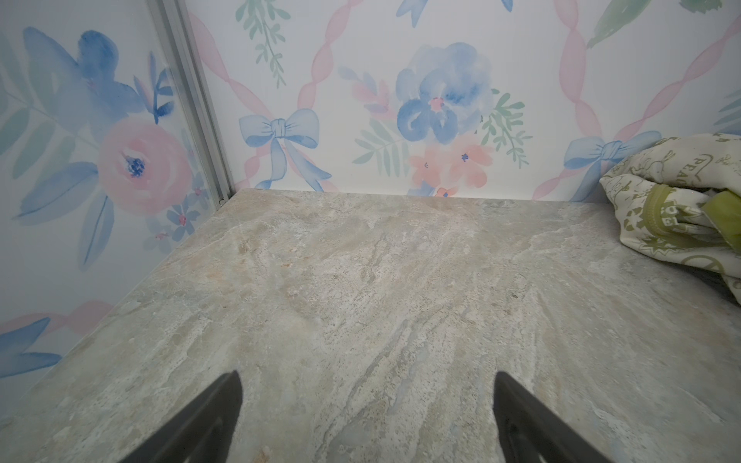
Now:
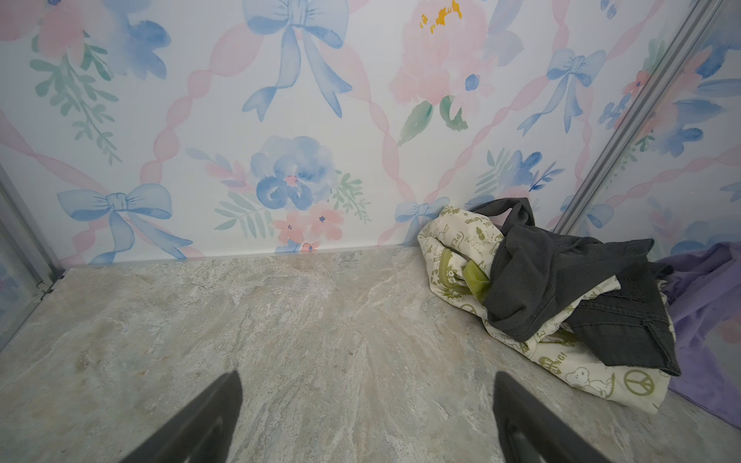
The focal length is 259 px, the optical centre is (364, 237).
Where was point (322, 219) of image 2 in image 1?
[465, 157]
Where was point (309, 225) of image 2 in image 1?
[448, 165]
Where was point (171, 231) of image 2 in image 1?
[315, 162]
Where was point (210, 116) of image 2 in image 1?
[364, 26]
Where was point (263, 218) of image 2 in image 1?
[399, 152]
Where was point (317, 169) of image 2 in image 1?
[468, 88]
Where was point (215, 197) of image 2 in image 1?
[357, 124]
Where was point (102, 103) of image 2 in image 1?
[278, 22]
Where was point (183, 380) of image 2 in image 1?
[322, 278]
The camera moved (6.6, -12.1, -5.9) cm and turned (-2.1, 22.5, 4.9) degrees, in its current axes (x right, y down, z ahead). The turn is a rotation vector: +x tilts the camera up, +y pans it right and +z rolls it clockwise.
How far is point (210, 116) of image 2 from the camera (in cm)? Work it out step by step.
Same point in image 1: (364, 26)
Lens distortion: small, but non-square pixels can throw off triangulation
Depth: about 39.1 cm
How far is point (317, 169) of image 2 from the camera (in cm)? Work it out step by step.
Same point in image 1: (468, 88)
Lens distortion: small, but non-square pixels can throw off triangulation
Depth: about 48.4 cm
